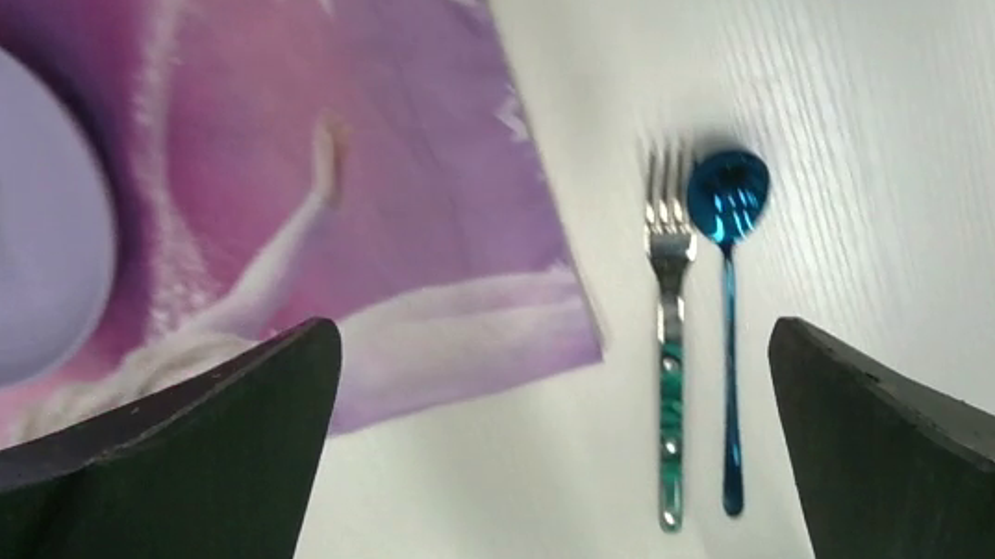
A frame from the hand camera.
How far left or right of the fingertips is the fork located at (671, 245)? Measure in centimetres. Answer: The side offset from the fingertips to the fork located at (671, 245) works out to 5.4 centimetres right.
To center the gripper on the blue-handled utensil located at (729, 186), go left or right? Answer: The blue-handled utensil located at (729, 186) lies to the gripper's right.
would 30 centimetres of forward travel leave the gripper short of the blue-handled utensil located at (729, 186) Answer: Nope.
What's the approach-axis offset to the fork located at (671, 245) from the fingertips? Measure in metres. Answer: The forward distance from the fingertips along the approach axis to the fork located at (671, 245) is 0.146 metres.
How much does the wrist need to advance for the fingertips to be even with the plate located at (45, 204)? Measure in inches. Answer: Projected onto the approach axis, the distance from the fingertips to the plate located at (45, 204) comes to 6.7 inches.
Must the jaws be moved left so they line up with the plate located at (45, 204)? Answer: Yep.
